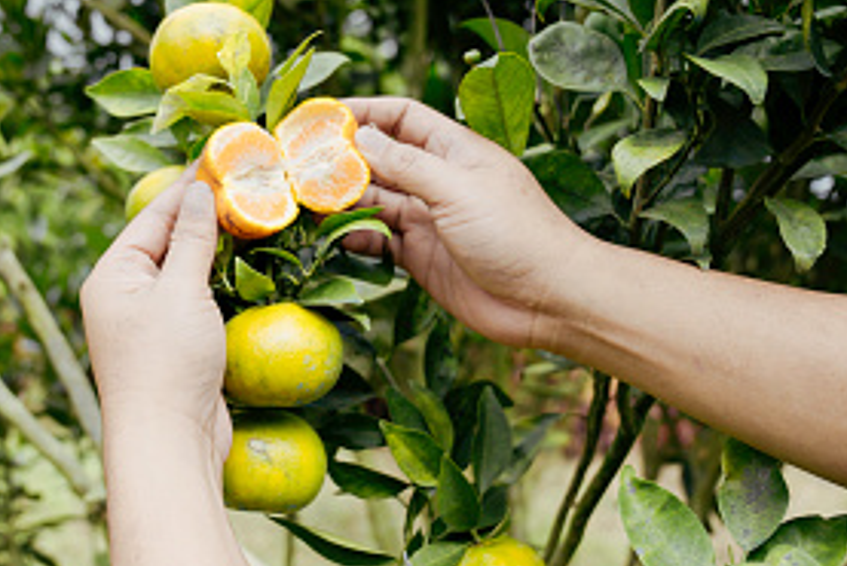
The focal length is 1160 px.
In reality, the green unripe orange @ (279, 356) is 7 cm wide.
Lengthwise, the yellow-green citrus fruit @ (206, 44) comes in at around 7 cm.
